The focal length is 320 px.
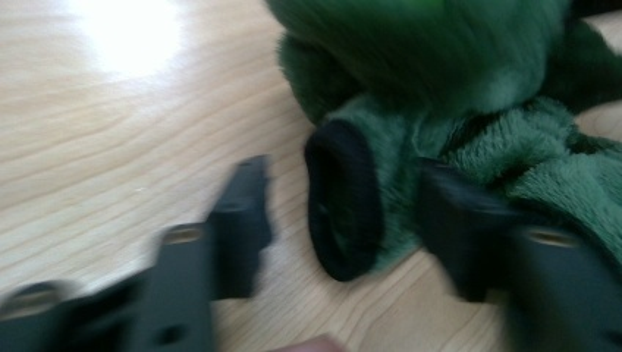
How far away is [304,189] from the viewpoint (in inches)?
5.22

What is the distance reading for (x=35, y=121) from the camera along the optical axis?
120 millimetres

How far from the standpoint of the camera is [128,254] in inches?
4.10

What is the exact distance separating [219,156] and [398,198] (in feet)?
0.242

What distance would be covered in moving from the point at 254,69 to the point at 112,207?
9.3cm

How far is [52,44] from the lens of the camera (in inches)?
5.52

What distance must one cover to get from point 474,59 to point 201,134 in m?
0.104

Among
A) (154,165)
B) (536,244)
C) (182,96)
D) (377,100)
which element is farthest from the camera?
(182,96)

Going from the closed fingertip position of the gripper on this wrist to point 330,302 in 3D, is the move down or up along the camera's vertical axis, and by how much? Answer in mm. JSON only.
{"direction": "down", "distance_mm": 42}

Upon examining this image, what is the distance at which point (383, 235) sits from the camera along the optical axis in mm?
95

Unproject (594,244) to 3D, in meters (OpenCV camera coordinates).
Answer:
(0.072, 0.017, 0.080)

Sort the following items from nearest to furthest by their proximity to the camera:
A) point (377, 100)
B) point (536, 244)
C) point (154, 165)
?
point (536, 244), point (377, 100), point (154, 165)

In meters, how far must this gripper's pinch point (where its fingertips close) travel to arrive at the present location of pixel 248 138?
0.050

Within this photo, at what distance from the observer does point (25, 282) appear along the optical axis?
0.094 meters

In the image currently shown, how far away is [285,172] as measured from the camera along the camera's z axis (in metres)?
0.135

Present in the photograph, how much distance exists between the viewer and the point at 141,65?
146 mm

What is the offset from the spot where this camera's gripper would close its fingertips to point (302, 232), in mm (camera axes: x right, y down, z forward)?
(-13, 19, 7)

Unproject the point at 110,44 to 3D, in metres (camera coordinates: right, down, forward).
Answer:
(-0.094, -0.062, 0.148)

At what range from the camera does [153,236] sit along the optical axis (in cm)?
10.8

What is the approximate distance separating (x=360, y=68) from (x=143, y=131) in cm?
9.1

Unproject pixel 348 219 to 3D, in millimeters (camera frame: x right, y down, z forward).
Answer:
(11, 13, 97)

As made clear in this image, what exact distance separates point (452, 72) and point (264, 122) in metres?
0.084

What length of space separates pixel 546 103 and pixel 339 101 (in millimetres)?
94

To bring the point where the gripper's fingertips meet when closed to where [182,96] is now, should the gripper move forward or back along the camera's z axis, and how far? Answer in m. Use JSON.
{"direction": "forward", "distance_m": 0.031}

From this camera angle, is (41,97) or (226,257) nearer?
(226,257)

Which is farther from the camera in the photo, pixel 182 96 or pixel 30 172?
pixel 182 96

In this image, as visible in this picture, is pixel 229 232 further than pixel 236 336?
No
